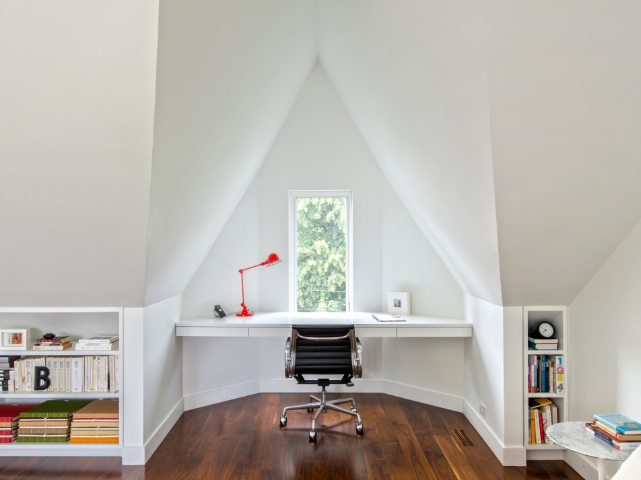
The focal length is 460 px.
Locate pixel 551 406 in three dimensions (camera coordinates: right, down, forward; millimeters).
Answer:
(1617, 1172, 3196)

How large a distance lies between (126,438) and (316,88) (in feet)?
11.7

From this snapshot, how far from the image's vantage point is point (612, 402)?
8.89ft

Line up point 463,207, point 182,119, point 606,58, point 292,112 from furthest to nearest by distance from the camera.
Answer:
point 292,112 → point 463,207 → point 182,119 → point 606,58

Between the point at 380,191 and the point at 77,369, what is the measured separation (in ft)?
10.3

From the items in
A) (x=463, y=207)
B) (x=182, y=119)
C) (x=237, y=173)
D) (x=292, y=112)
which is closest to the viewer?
(x=182, y=119)

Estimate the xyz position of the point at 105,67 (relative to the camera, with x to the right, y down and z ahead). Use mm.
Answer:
(-904, -722, 1956)

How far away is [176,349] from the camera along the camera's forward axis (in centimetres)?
407

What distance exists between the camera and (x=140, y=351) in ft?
10.7

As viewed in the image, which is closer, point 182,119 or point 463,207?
point 182,119

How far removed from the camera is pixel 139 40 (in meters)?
1.86

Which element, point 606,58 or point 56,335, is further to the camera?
point 56,335

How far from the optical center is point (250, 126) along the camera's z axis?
3384 mm

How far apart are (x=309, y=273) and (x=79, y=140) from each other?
2903 mm

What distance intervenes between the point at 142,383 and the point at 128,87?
2139 millimetres

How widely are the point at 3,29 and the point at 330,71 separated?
9.42 ft

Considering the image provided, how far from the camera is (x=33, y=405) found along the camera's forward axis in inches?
147

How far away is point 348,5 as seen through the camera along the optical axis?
2725mm

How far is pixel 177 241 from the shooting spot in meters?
3.22

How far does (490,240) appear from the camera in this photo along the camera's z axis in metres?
2.68

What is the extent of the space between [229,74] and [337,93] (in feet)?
7.50

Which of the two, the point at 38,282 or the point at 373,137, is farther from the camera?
the point at 373,137

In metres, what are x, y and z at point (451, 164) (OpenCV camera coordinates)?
(0.72, -0.41, 2.56)
